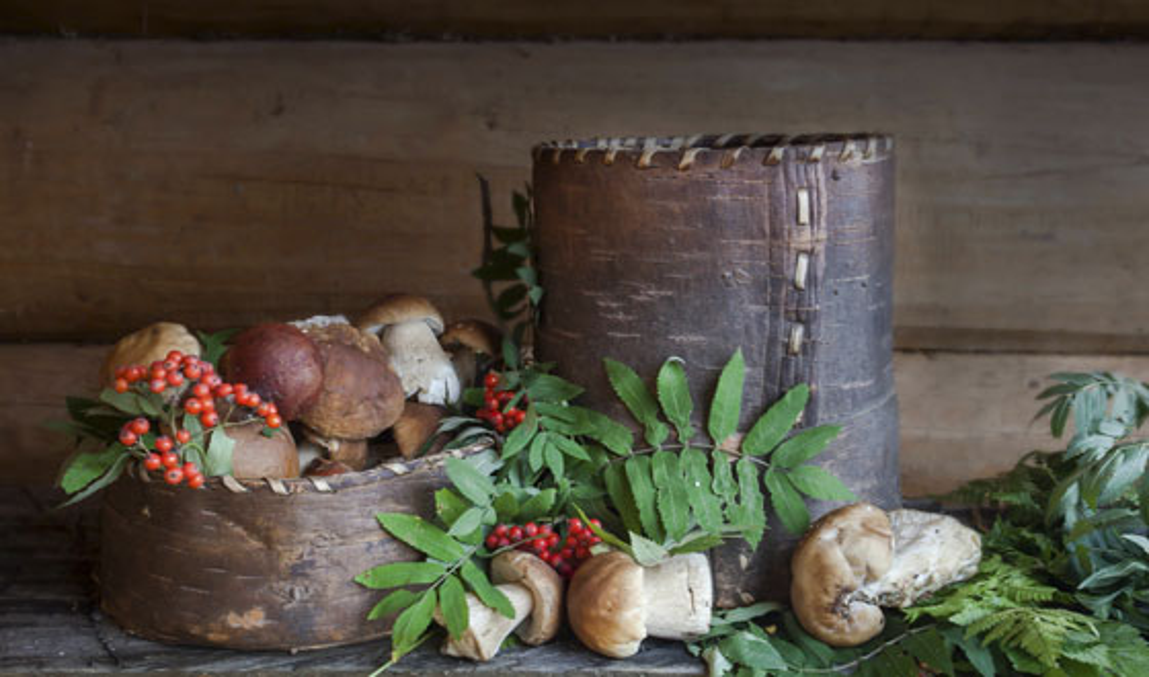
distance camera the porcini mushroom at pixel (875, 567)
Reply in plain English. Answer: It's roughly 0.949 metres from the lens.
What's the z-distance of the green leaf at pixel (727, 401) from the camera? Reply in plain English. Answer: It's about 0.974 metres away.
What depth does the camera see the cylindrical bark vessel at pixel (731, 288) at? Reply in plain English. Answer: Approximately 0.973 metres.
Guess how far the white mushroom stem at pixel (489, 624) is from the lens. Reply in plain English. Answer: About 0.942 metres from the camera.
